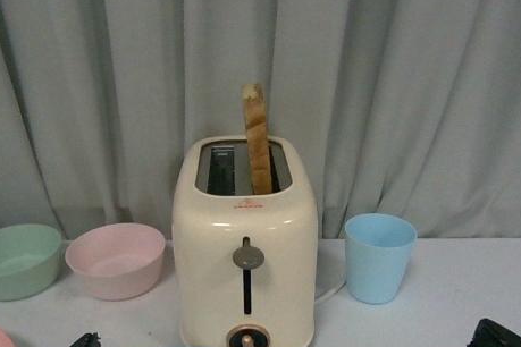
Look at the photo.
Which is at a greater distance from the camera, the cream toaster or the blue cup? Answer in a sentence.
The blue cup is further away.
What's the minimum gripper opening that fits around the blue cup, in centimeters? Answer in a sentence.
I'd estimate 6.4 centimetres.
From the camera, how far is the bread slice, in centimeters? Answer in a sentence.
The bread slice sits about 40.2 centimetres away.
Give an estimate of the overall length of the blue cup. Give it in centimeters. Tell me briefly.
Around 10.1 centimetres long.
